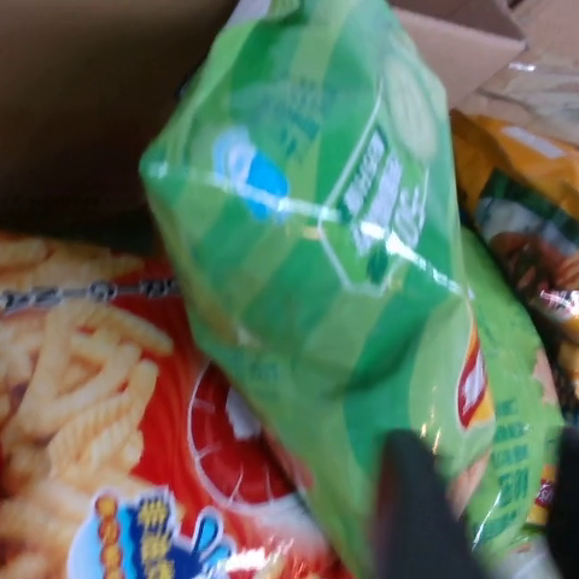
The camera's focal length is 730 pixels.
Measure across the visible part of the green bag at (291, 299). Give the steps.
Real size ~ 7.7 cm
Opposite edges: (195, 332), (460, 243)
Size in pixels = sqrt((460 - 195)**2 + (332 - 243)**2) = 280 px
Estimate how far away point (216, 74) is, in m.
0.156
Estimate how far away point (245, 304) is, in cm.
17.5
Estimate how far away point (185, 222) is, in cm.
14.9
